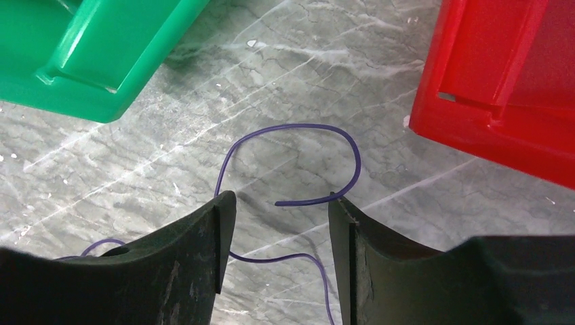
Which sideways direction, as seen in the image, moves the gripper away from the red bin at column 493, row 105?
left
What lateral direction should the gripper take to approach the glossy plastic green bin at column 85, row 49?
left
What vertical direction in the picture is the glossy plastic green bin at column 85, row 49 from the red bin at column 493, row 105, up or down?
up
